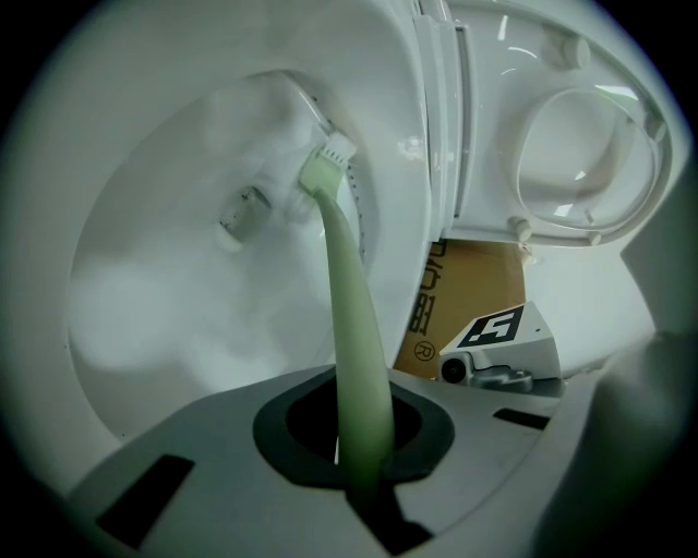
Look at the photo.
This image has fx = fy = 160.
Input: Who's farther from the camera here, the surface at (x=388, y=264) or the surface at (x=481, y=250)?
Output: The surface at (x=481, y=250).
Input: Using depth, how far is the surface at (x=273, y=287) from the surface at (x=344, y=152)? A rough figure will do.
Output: 9 inches.
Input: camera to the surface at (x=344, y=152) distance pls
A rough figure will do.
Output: 7 inches.
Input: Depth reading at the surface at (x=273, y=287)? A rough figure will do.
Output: 10 inches.
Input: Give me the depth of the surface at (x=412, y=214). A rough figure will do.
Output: 9 inches.
